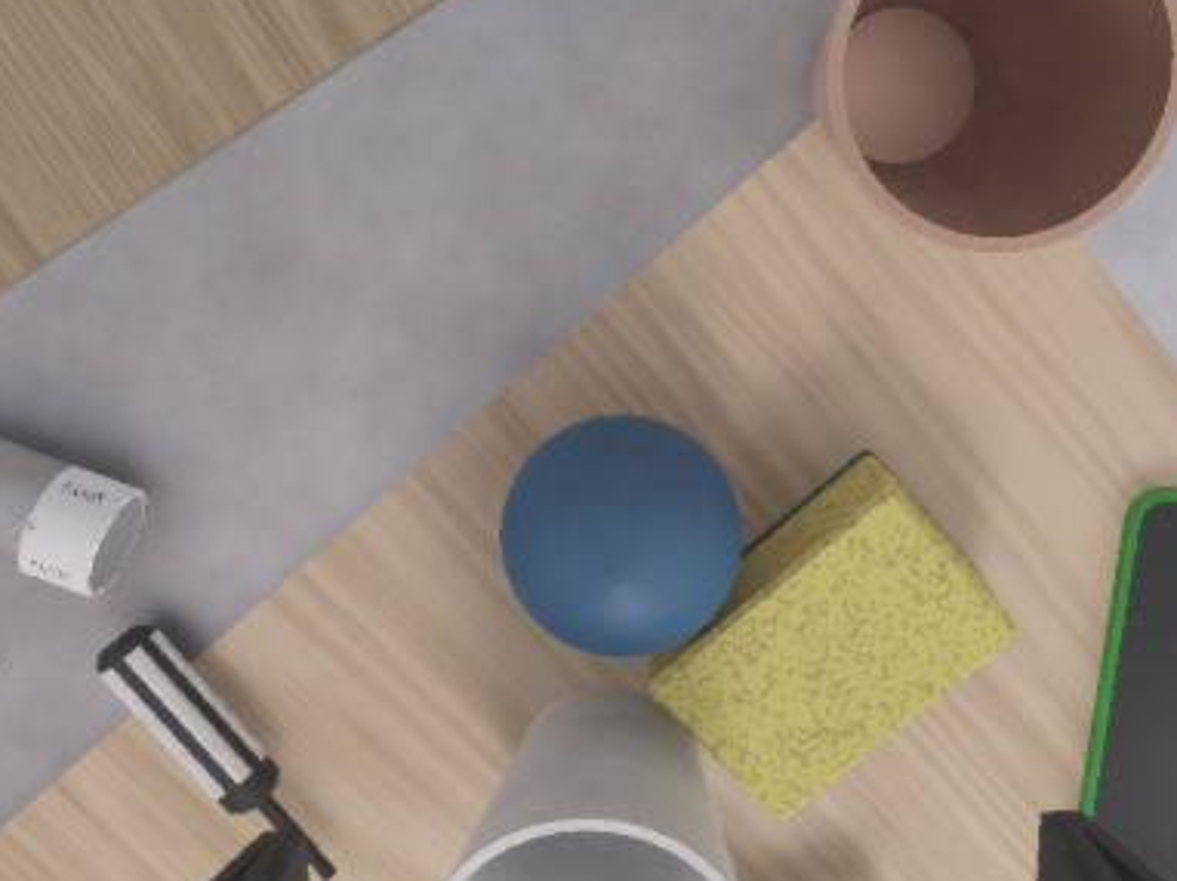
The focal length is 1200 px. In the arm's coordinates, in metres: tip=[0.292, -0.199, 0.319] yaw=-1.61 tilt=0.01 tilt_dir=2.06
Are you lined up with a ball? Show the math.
Ball: pixel (620, 537)
Spot straight below the gripper: (672, 382)
Gap right in the image: about -0.014 m
Gap up in the image: about -0.025 m
Image right, in the arm's axes = (cos(yaw), sin(yaw)) = (cos(-1.61), sin(-1.61)) = (-0.039, -0.999)
Image up, in the arm's axes = (-sin(yaw), cos(yaw)) = (0.999, -0.039)
Move = gap right * image right + gap up * image up = -0.014 * (-0.039, -0.999) + (-0.025) * (0.999, -0.039) = (-0.024, 0.015) m
Target = tip + move = (0.292, -0.199) + (-0.024, 0.015) = (0.268, -0.184) m
Length of the move = sqrt((-0.024)^2 + 0.015^2) = 0.028 m
Lined up (within 0.02 m)? 0.028 >= 0.02, so no
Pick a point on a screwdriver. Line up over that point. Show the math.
Screwdriver: pixel (198, 728)
Spot straight below the gripper: (672, 382)
Gap right in the image: about -0.144 m
Gap up in the image: about -0.100 m
Image right, in the arm's axes = (cos(yaw), sin(yaw)) = (cos(-1.61), sin(-1.61)) = (-0.039, -0.999)
Image up, in the arm's axes = (-sin(yaw), cos(yaw)) = (0.999, -0.039)
Move = gap right * image right + gap up * image up = -0.144 * (-0.039, -0.999) + (-0.100) * (0.999, -0.039) = (-0.094, 0.148) m
Target = tip + move = (0.292, -0.199) + (-0.094, 0.148) = (0.198, -0.051) m
Length of the move = sqrt((-0.094)^2 + 0.148^2) = 0.175 m
Lined up before the move (within 0.02 m)? 0.175 >= 0.02, so no
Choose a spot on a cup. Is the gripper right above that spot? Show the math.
Cup: pixel (1005, 66)
Spot straight below the gripper: (672, 382)
Gap right in the image: about 0.087 m
Gap up in the image: about 0.087 m
Image right, in the arm's axes = (cos(yaw), sin(yaw)) = (cos(-1.61), sin(-1.61)) = (-0.039, -0.999)
Image up, in the arm's axes = (-sin(yaw), cos(yaw)) = (0.999, -0.039)
Move = gap right * image right + gap up * image up = 0.087 * (-0.039, -0.999) + 0.087 * (0.999, -0.039) = (0.084, -0.090) m
Target = tip + move = (0.292, -0.199) + (0.084, -0.090) = (0.376, -0.289) m
Length of the move = sqrt(0.084^2 + (-0.090)^2) = 0.123 m
Lined up (within 0.02 m)? 0.123 >= 0.02, so no
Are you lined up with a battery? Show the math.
Battery: pixel (7, 503)
Spot straight below the gripper: (672, 382)
Gap right in the image: about -0.184 m
Gap up in the image: about -0.024 m
Image right, in the arm's axes = (cos(yaw), sin(yaw)) = (cos(-1.61), sin(-1.61)) = (-0.039, -0.999)
Image up, in the arm's axes = (-sin(yaw), cos(yaw)) = (0.999, -0.039)
Move = gap right * image right + gap up * image up = -0.184 * (-0.039, -0.999) + (-0.024) * (0.999, -0.039) = (-0.017, 0.185) m
Target = tip + move = (0.292, -0.199) + (-0.017, 0.185) = (0.275, -0.014) m
Length of the move = sqrt((-0.017)^2 + 0.185^2) = 0.186 m
Lined up (within 0.02 m)? 0.186 >= 0.02, so no
